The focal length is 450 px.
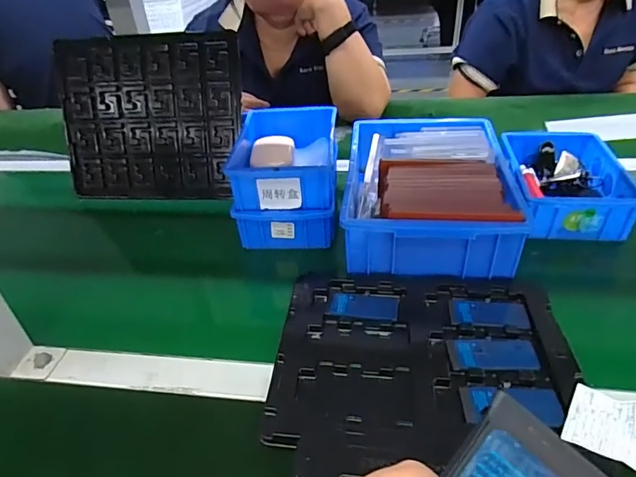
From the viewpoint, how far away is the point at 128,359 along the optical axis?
465 mm

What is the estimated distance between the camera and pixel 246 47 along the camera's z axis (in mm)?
985

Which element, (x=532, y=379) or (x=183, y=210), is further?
(x=183, y=210)

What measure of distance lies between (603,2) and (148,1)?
1279 mm

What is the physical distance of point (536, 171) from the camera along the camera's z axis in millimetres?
682

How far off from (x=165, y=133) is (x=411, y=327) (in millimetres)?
487

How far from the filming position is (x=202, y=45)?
25.97 inches

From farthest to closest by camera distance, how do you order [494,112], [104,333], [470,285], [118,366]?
1. [494,112]
2. [104,333]
3. [470,285]
4. [118,366]

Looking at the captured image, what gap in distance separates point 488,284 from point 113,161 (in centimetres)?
59.9

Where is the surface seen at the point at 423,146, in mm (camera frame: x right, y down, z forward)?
(149, -131, 645)

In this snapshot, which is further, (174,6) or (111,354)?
(174,6)

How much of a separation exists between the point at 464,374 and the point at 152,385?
0.977 feet

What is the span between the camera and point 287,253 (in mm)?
621

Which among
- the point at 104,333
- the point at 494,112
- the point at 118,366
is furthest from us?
the point at 494,112

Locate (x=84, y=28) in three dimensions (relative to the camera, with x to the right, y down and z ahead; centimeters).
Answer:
(-67.6, -60.6, 127.3)

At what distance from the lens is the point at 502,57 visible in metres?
1.079

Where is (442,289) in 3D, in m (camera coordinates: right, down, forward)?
(0.142, 0.058, 0.521)

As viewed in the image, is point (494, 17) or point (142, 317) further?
point (494, 17)

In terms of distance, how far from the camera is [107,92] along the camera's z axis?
705 mm

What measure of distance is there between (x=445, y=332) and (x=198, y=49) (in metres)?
0.524

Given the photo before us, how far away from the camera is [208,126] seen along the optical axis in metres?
0.697

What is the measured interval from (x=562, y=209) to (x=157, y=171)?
1.935 feet

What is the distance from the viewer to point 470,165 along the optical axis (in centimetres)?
60.1
